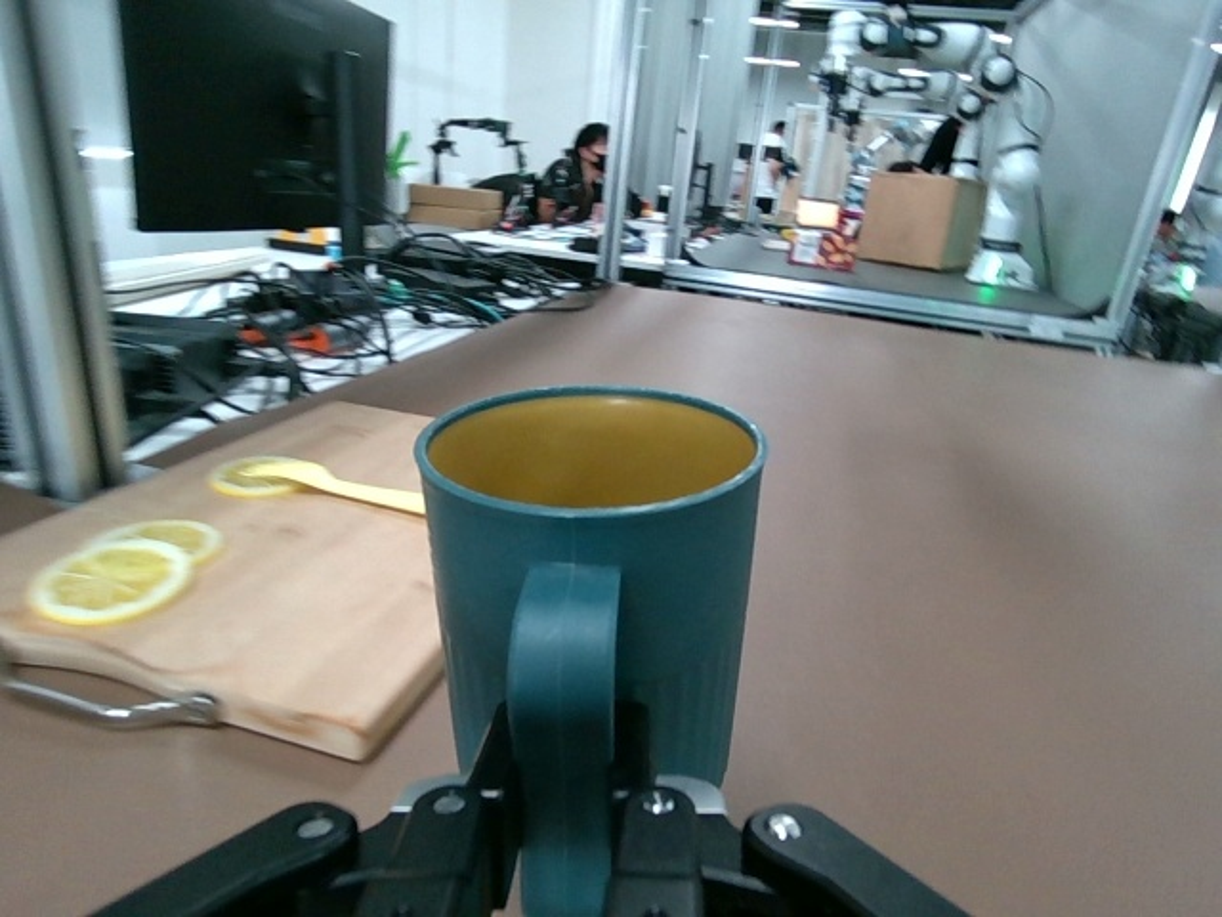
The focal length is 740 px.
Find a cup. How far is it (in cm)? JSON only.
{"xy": [592, 511], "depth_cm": 13.4}
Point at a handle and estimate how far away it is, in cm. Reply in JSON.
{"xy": [562, 640], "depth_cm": 12.1}
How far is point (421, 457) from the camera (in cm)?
15.6
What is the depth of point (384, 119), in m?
1.11
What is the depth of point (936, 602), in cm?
42.4
